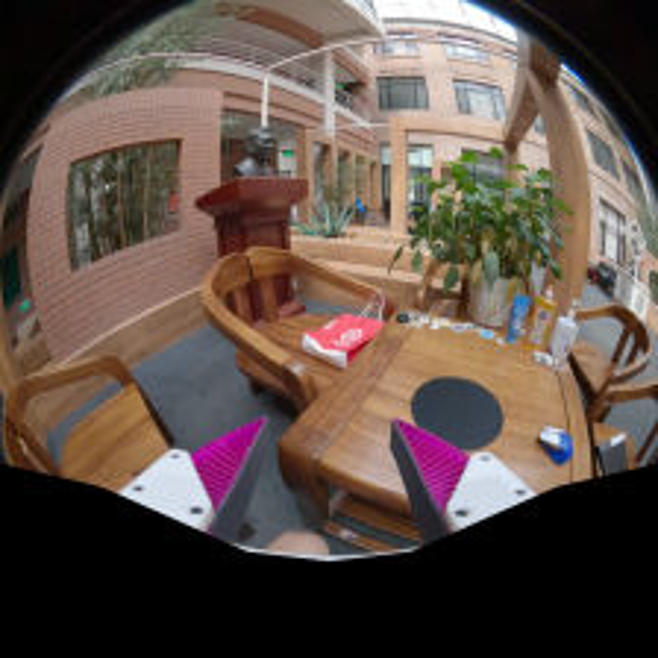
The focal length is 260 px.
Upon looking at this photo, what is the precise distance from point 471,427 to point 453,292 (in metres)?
1.418

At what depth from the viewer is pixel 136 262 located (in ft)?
4.671

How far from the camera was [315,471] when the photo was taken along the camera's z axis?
0.399 meters

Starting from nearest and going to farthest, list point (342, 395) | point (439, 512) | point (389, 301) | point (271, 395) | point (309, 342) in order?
point (439, 512) < point (342, 395) < point (309, 342) < point (389, 301) < point (271, 395)

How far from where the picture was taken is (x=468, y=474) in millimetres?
83

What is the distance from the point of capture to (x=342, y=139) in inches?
211.18

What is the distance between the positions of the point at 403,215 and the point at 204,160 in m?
3.724

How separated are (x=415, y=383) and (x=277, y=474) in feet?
2.298

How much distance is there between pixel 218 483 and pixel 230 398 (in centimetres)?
135.0

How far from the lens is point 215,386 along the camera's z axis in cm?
137.9

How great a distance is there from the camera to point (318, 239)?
2.813 meters

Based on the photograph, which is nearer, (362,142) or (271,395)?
(271,395)

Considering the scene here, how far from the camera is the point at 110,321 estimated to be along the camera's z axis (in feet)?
4.292

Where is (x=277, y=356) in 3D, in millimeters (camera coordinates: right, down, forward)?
(-135, 75, 661)

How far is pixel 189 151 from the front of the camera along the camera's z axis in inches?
58.29

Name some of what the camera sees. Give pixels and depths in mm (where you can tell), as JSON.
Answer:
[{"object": "potted plant", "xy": [486, 221], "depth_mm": 905}, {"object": "wooden table", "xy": [368, 427], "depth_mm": 451}, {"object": "mouse", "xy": [553, 445]}]

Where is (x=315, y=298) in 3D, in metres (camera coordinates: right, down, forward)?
(-0.134, -0.297, 2.519)

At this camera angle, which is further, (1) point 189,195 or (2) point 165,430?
(1) point 189,195
